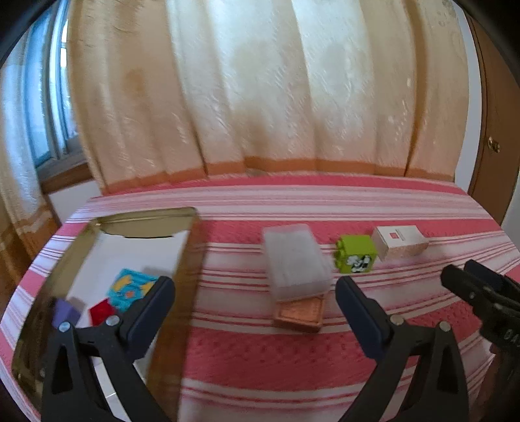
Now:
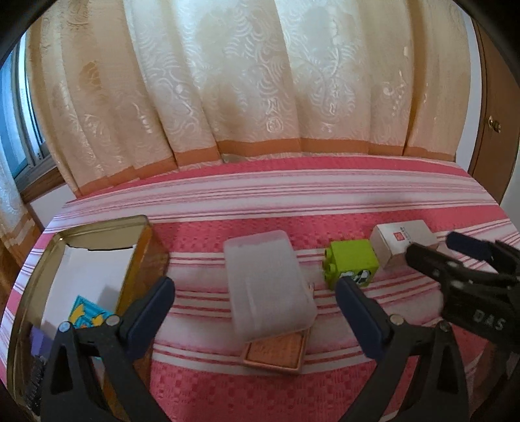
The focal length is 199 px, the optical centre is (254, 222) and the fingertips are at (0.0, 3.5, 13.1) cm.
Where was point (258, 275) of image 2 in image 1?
[289, 256]
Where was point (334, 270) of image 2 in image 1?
[343, 254]
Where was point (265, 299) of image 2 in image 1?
[294, 272]
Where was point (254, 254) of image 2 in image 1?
[286, 240]
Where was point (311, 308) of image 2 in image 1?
[329, 276]
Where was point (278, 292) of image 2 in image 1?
[303, 268]
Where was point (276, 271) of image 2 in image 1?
[302, 252]
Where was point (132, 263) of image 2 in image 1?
[186, 245]
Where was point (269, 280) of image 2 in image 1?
[297, 258]
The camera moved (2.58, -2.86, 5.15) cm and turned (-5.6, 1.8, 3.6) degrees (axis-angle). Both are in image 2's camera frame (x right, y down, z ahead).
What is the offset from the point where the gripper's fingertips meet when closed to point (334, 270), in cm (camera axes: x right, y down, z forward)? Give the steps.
Same point in image 1: (343, 254)
Lens distortion: small
With the camera's turn undone = (343, 254) rotated by (5.6, -1.8, -3.6) degrees = (336, 229)
Parallax in y = 229 - 270 = -41 px
Pixels from centre = 229 - 222 = 7 px
Depth = (focal length * move down - pixels from centre * move ahead) / parallax = (199 * (-2.86) - 7 * 5.15) / (-41) = (-569.14 - 36.05) / (-41) = -605.19 / (-41) = 14.8 cm
Right of the camera ≈ 6.4 cm
Down from the camera ≈ 3.9 cm
Offset = (right, down, depth) - fingertips = (6.4, 3.9, 14.8) - (0.0, 3.5, 13.1) = (6.4, 0.4, 1.7) cm
Would closing now pinch that exact spot? no
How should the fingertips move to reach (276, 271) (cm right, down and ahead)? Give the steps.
Same point in image 1: (302, 252)
Lens distortion: small
With the camera's turn undone = (302, 252) rotated by (5.6, -1.8, -3.6) degrees = (296, 229)
Parallax in y = 229 - 271 = -42 px
Pixels from centre = 229 - 222 = 7 px
Depth = (focal length * move down - pixels from centre * move ahead) / parallax = (199 * (-2.86) - 7 * 5.15) / (-42) = (-569.14 - 36.05) / (-42) = -605.19 / (-42) = 14.4 cm
Right of the camera = (x - centre x) * depth / focal length = (276 - 254) * 14.4 / 199 = 1.6 cm
Down from the camera = (y - centre y) * depth / focal length = (271 - 222) * 14.4 / 199 = 3.5 cm
Offset = (right, down, depth) - fingertips = (1.6, 3.5, 14.4) - (0.0, 3.5, 13.1) = (1.6, 0.0, 1.3) cm
Would closing now pinch that exact spot? maybe
